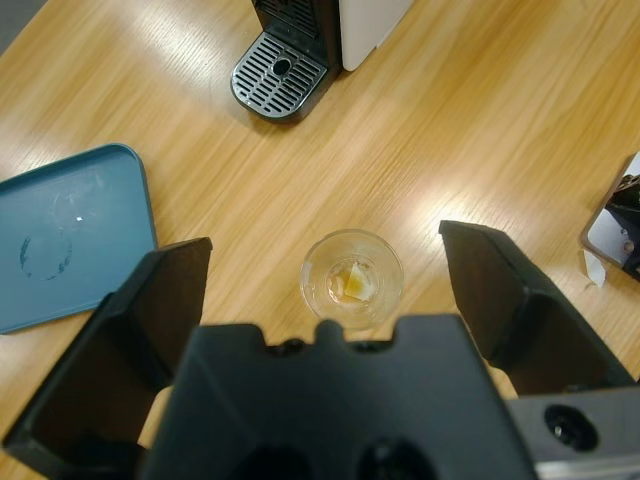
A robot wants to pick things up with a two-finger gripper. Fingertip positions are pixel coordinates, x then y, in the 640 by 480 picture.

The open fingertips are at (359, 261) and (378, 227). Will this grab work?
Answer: Yes

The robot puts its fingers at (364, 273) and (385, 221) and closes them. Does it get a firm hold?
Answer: Yes

